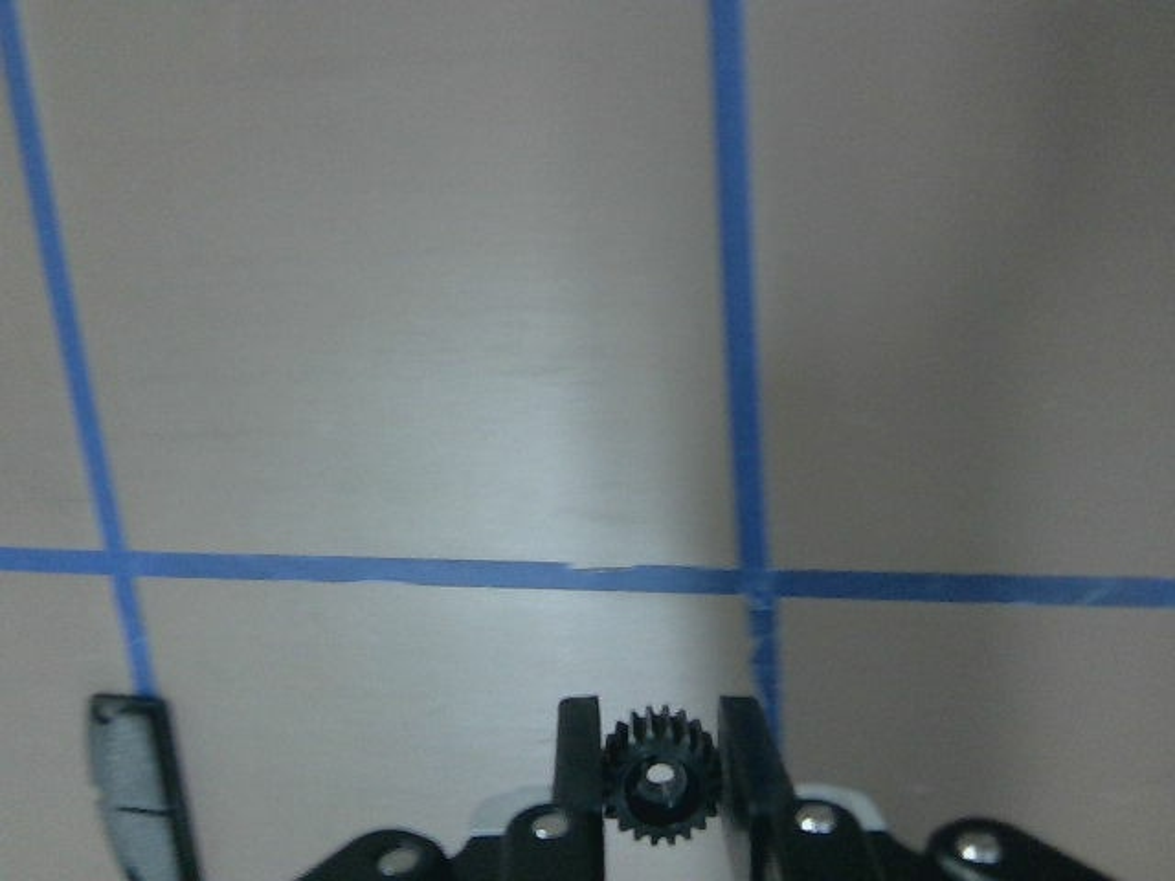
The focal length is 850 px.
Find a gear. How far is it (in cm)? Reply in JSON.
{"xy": [663, 771], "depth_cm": 13.9}
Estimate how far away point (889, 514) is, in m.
0.274
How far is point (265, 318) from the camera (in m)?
0.296
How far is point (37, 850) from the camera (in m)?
0.368
